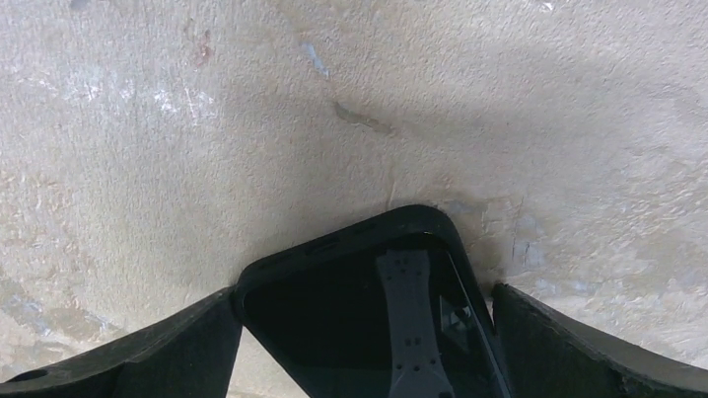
camera-to-phone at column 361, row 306 distance (millimeters) = 141
